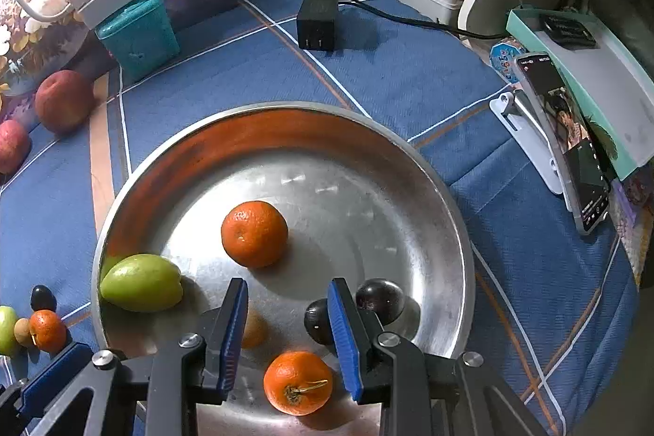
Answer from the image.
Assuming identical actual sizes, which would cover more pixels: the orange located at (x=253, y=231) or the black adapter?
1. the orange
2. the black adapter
1. the orange
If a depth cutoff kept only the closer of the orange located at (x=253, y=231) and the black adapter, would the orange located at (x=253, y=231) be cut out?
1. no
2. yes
1. no
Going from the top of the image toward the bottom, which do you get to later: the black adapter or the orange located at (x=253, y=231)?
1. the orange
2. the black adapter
1. the orange
